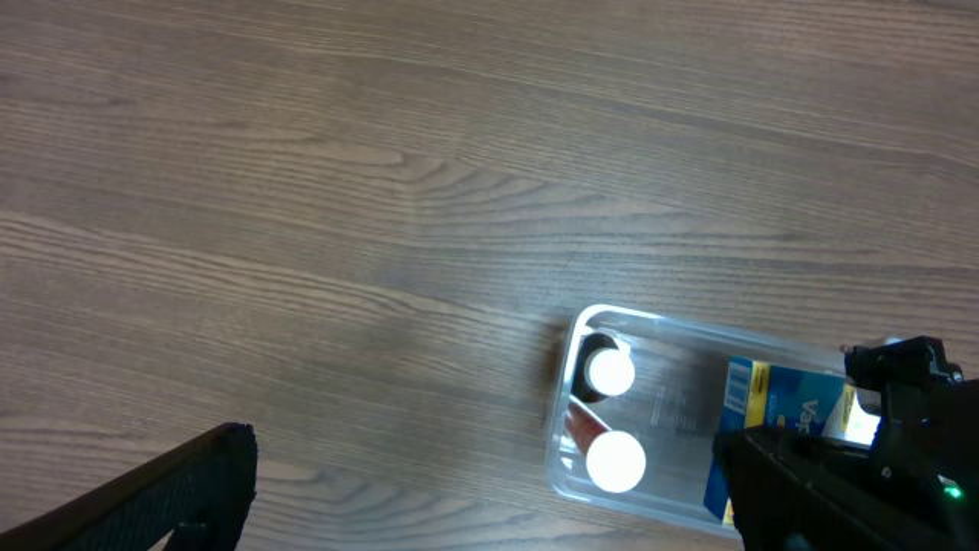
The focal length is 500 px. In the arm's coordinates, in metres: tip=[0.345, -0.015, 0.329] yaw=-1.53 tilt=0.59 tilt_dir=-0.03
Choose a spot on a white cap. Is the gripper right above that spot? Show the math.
White cap: at (617, 456)
Where the gripper would land: (470, 367)
Gap right in the image ≈ 0.084 m
Gap up in the image ≈ -0.043 m
Image right, in the arm's axes = (cos(yaw), sin(yaw)) = (cos(-1.53), sin(-1.53)) = (0.041, -0.999)
Image up, in the arm's axes = (-sin(yaw), cos(yaw)) = (0.999, 0.041)
Move = gap right · image right + gap up · image up = 0.084 · (0.041, -0.999) + (-0.043) · (0.999, 0.041) = (-0.040, -0.086) m
New position = tip + move = (0.345, -0.015) + (-0.040, -0.086) = (0.305, -0.101) m
Length of the move = √((-0.040)² + (-0.086)²) = 0.095 m
Lined up (within 0.02 m)? 0.095 ≥ 0.02, so no
